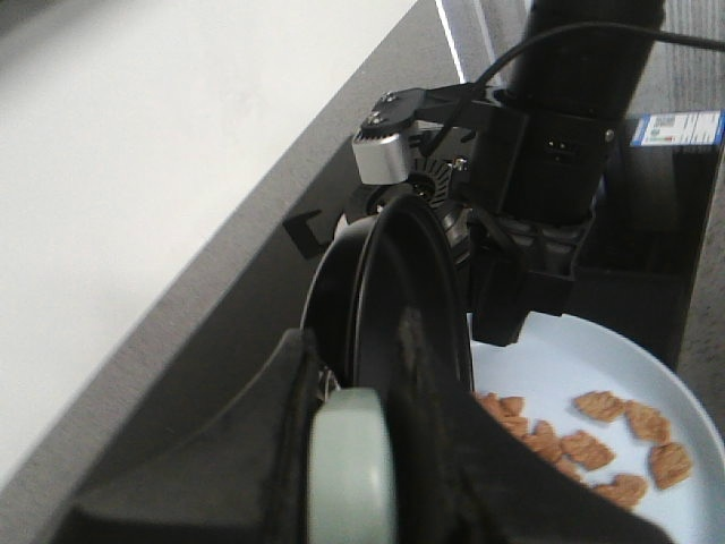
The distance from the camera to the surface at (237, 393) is 49 cm.
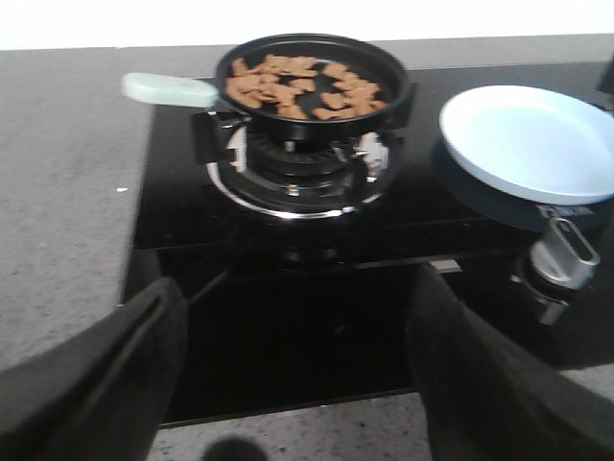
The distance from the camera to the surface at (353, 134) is 36 cm.
